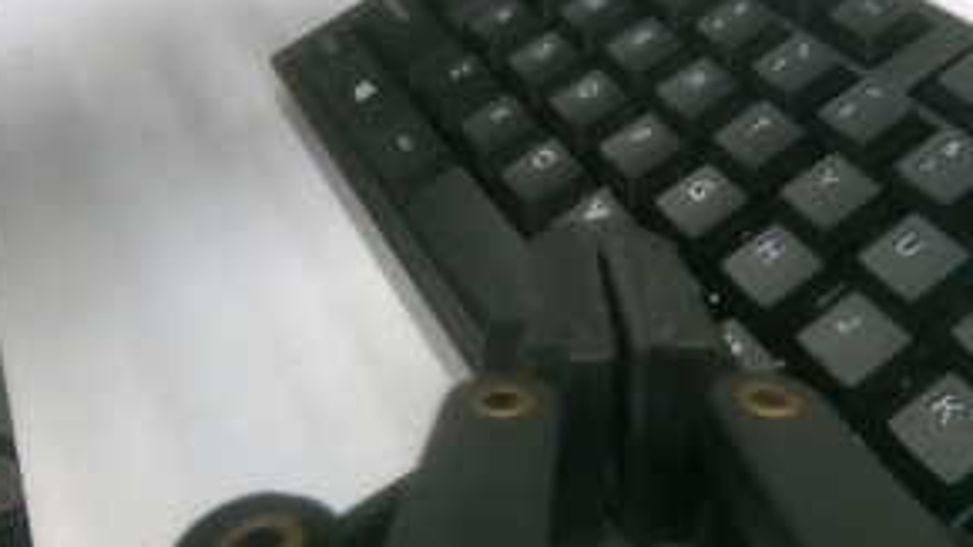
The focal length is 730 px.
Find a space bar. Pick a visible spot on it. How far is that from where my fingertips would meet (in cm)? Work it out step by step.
Where the fingertips would meet: pixel (586, 274), depth: about 11.2 cm
Space bar: pixel (464, 233), depth: about 15.3 cm
Forward = object depth - fingertip depth = 15.3 - 11.2 = 4.1 cm
Right of the fingertips: about -2.2 cm
Down from the fingertips: about -0.6 cm
Straight-line distance = sqrt(forward^2 + right^2 + down^2) = sqrt(4.1^2 + (-2.2)^2 + (-0.6)^2) = 4.7 cm
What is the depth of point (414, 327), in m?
0.162
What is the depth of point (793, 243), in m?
0.132
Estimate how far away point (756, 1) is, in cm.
17.4
